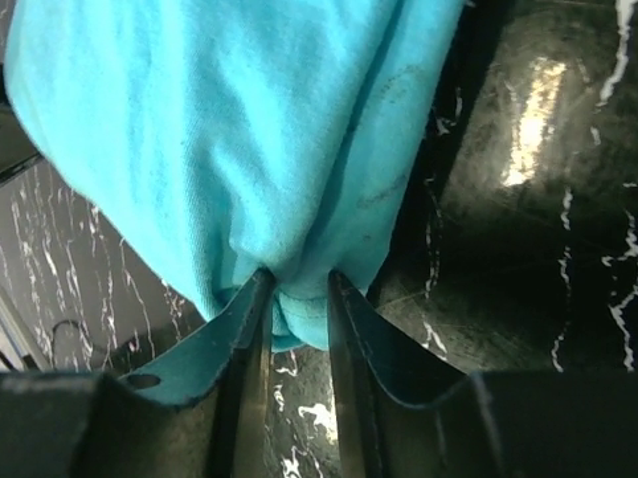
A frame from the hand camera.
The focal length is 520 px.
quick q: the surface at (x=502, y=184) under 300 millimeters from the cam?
Yep
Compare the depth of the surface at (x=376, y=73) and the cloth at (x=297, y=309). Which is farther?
The cloth at (x=297, y=309)
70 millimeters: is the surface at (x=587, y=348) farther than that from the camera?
Yep
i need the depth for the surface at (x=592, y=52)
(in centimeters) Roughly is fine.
10 centimeters
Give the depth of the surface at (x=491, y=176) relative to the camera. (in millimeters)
119 millimeters
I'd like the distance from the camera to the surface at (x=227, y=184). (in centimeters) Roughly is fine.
14 centimeters
